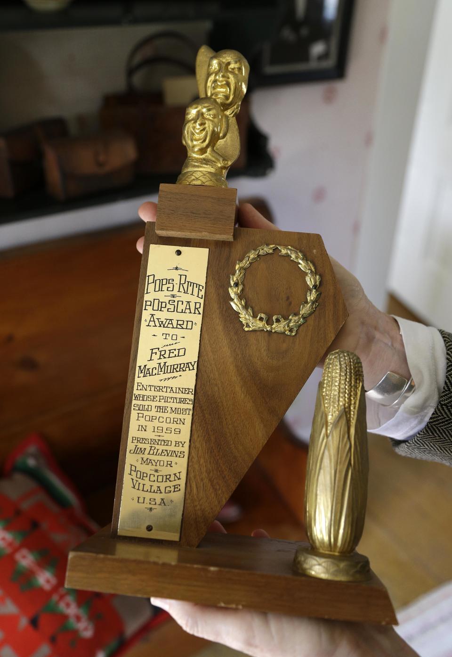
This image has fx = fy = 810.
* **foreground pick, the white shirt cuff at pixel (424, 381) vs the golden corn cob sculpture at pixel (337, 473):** The golden corn cob sculpture.
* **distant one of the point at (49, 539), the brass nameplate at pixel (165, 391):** The point at (49, 539).
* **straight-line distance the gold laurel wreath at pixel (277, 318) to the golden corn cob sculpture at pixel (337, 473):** 112 millimeters.
